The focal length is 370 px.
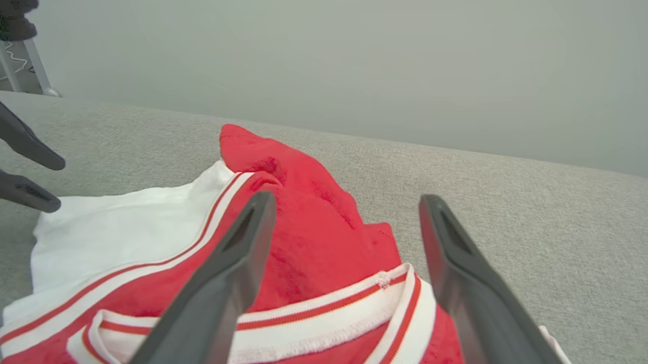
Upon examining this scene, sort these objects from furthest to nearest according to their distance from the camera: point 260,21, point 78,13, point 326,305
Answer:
point 78,13
point 260,21
point 326,305

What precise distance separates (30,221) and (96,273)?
0.283 feet

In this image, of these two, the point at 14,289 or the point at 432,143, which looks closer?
the point at 14,289

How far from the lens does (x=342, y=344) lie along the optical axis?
0.511 feet

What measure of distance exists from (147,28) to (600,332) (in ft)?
2.339

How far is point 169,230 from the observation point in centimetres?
24.6

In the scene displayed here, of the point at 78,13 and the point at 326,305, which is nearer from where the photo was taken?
the point at 326,305

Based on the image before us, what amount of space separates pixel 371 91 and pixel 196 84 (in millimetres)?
319

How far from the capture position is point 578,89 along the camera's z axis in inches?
19.71

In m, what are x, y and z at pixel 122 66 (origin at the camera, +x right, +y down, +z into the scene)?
(-0.379, -0.217, 0.680)

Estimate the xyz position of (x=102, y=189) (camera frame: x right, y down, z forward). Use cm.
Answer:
(-17.5, 0.6, 29.0)

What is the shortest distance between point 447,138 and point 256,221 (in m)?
0.549

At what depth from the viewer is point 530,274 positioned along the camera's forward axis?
243 millimetres

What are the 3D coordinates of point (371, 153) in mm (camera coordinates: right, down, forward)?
(49, -29, 378)

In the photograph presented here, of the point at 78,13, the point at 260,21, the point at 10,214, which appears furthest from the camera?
the point at 78,13

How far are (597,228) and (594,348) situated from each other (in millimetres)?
128

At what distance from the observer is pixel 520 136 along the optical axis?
1.843ft

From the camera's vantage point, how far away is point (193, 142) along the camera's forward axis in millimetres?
363

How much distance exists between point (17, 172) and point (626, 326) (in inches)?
18.00

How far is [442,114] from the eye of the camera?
1.880 feet

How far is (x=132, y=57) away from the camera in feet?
2.176

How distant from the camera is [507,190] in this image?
32.8 cm

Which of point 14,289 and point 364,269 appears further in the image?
point 14,289
